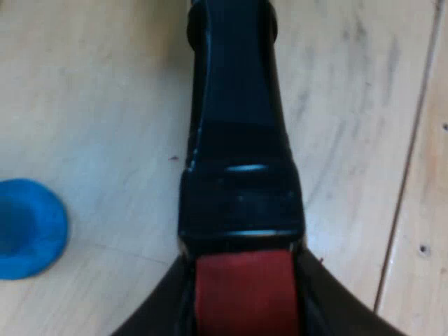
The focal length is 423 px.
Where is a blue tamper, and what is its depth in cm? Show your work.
Pixel: (28, 227)
Edge pixels: (34, 181), (34, 275)
Apparent span = 275 - 181 = 94 px
Physical span ≈ 4.6 cm
Distance from the camera = focal length × physical span / apparent span = 423 × 4.6 / 94 = 20.7 cm
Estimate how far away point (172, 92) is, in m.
0.242
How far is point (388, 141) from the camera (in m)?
0.239
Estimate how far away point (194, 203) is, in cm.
8.8
